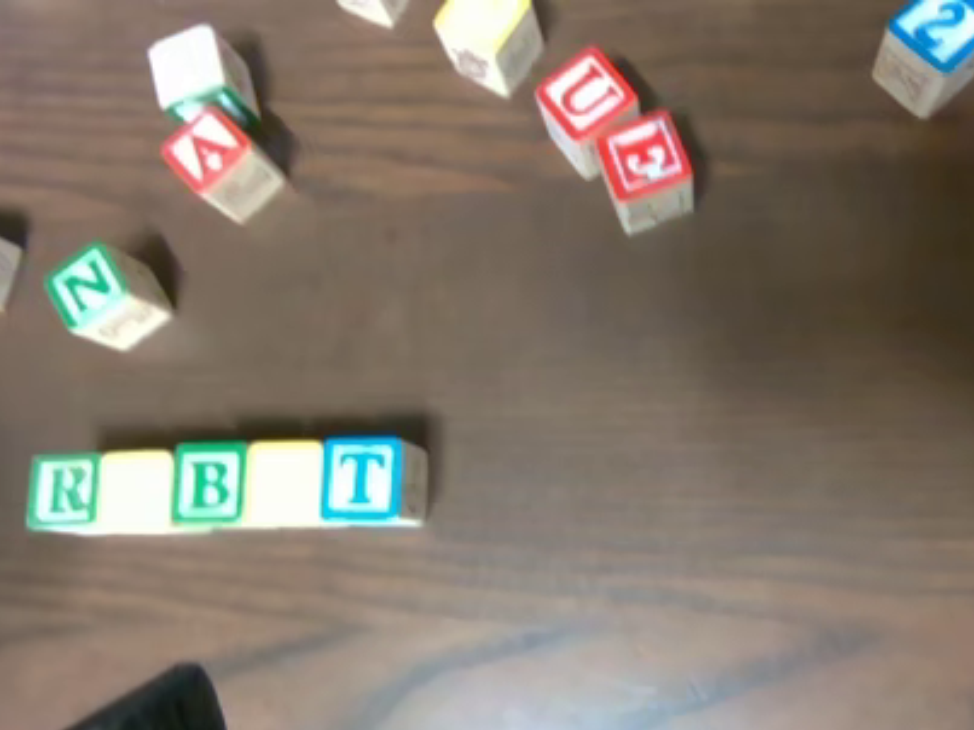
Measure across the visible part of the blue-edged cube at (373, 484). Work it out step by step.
Physical span ≈ 3.0 cm
Endpoints: (373, 438), (373, 523)
Apparent span = 523 − 438 = 85 px
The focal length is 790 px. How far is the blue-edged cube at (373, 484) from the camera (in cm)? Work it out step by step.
Depth = focal length × physical span / apparent span = 790 × 3.0 / 85 = 27.9 cm
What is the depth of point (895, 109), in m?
0.314
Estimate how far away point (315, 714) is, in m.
0.302
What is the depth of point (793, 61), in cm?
32.2
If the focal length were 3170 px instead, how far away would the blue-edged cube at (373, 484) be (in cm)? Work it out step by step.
Depth = focal length × physical span / apparent span = 3170 × 3.0 / 85 = 111.9 cm
